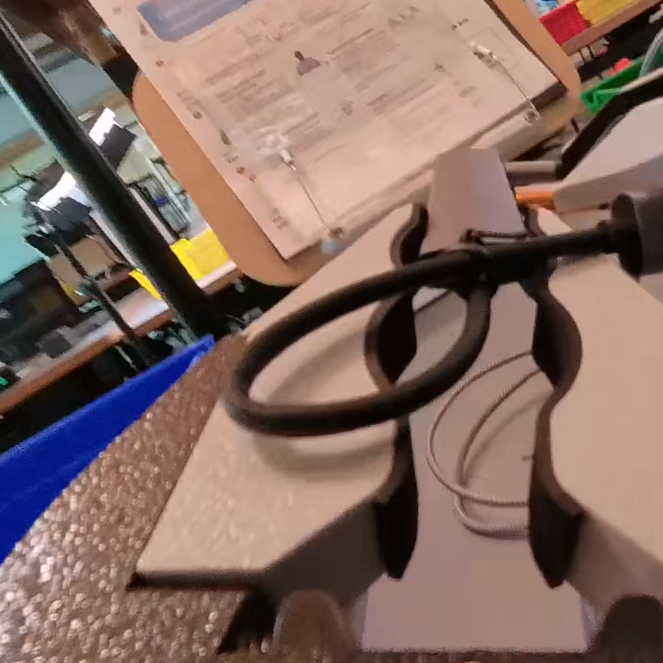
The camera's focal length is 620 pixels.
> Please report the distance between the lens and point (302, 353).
About 9.7 cm
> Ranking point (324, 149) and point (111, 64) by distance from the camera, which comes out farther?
Point (111, 64)
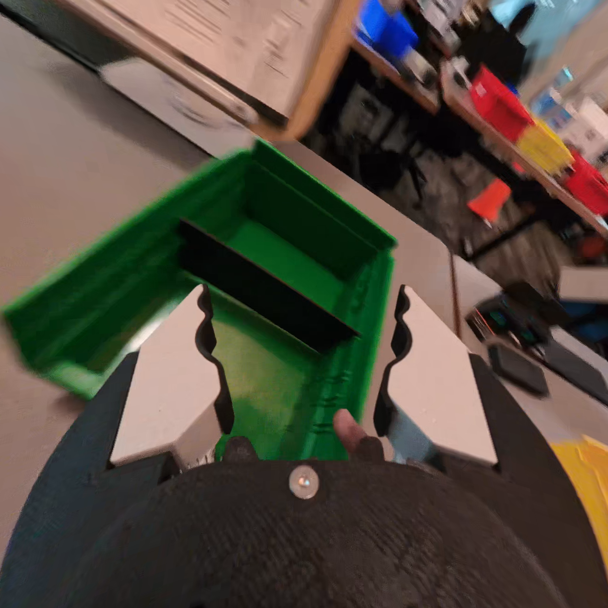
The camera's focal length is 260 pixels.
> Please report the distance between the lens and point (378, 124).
About 257.4 cm
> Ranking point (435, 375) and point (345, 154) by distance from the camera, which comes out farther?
Point (345, 154)
